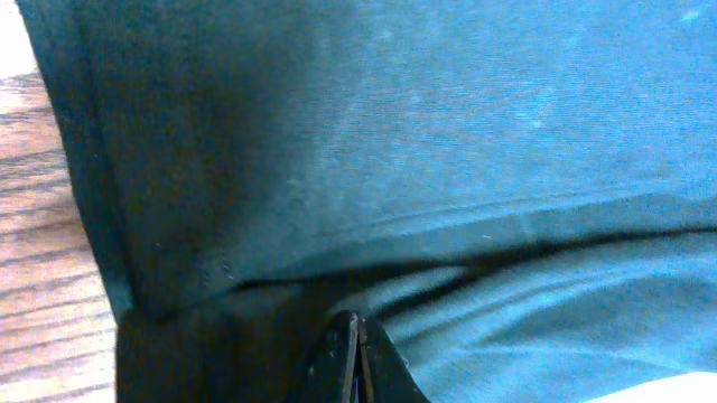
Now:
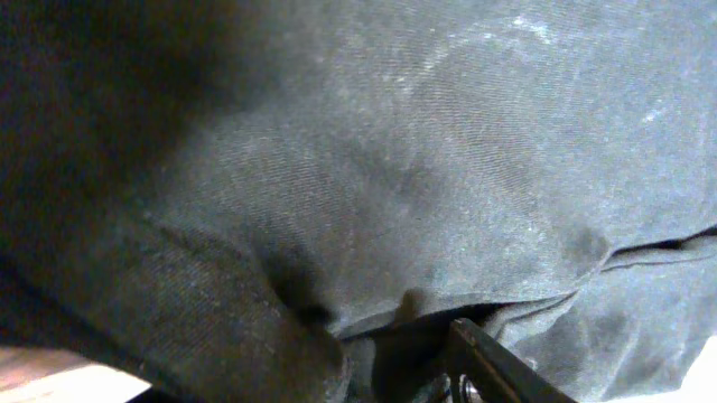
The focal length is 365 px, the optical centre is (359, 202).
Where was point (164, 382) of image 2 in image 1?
on the gripper
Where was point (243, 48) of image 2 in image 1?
out of view
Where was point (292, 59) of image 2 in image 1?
out of view
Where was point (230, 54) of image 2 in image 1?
out of view
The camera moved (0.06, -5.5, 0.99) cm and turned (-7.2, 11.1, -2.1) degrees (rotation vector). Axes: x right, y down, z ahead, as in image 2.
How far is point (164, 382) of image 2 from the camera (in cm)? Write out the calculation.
Match in image 1: it moves with the camera, so can't triangulate
Estimated depth ~ 6.1 cm
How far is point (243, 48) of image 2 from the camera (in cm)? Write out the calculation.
Match in image 1: out of view, so can't triangulate
Estimated depth ~ 6.9 cm
